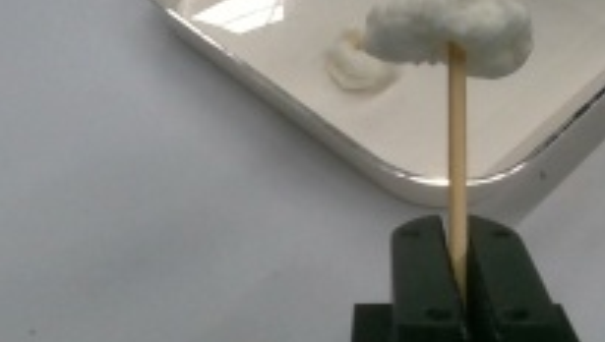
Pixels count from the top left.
<question>Estimate how far from the lens the spot at pixel (30, 196) is.
[a] 90 mm
[b] 186 mm</question>
<answer>[b] 186 mm</answer>
<question>farther from camera: the spot at pixel (420, 131) than the spot at pixel (90, 331)?
[a] No
[b] Yes</question>
<answer>[b] Yes</answer>
<question>Tell me which of the spot at pixel (320, 252) and the spot at pixel (36, 131) is more distant from the lens.
[a] the spot at pixel (320, 252)
[b] the spot at pixel (36, 131)</question>
<answer>[b] the spot at pixel (36, 131)</answer>
<question>Is the spot at pixel (4, 240) less than 100 mm out from the lens?
[a] No
[b] Yes</question>
<answer>[a] No</answer>
<question>How far back from the lens is the spot at pixel (157, 337)?
[a] 88 mm
[b] 156 mm</question>
<answer>[b] 156 mm</answer>
